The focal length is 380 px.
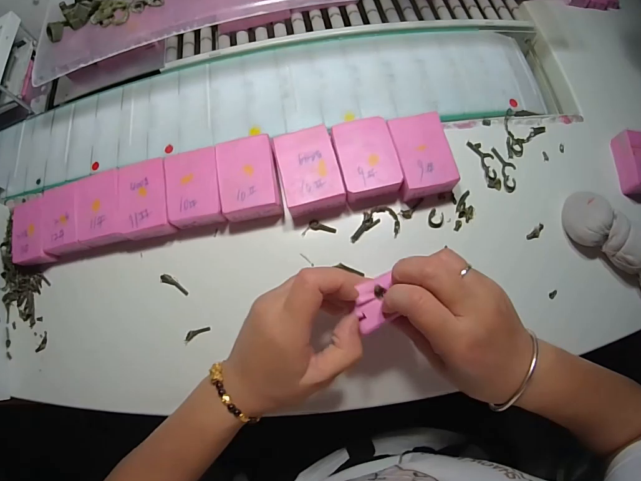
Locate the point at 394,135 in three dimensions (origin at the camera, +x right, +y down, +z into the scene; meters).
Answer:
(0.069, -0.095, 0.338)

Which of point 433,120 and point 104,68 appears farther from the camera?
point 104,68

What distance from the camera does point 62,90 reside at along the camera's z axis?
414 millimetres

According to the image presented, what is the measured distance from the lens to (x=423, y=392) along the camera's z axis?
0.32 meters

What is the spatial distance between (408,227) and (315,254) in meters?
0.09

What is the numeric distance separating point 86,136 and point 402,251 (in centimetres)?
38.1

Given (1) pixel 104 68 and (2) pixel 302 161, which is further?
(1) pixel 104 68

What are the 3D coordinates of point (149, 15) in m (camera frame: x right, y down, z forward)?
(-0.165, -0.227, 0.306)

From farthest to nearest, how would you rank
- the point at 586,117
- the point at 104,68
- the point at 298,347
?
the point at 104,68 > the point at 586,117 > the point at 298,347

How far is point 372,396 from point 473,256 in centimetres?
15.9

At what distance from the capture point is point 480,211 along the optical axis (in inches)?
13.91

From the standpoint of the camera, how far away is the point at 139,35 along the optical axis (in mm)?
305

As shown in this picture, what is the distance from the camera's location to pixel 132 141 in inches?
14.87

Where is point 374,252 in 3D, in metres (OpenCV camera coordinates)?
(0.050, 0.011, 0.353)

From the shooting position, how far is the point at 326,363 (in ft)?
0.84

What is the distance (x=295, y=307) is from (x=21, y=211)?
359 mm

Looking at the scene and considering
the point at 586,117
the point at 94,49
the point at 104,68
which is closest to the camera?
the point at 94,49

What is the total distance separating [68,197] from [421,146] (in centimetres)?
36.4

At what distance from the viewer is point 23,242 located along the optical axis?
336mm

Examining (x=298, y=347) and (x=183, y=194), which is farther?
(x=183, y=194)

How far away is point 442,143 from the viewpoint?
0.34m

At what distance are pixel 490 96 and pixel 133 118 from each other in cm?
40.4

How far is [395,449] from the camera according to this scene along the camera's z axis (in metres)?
0.39
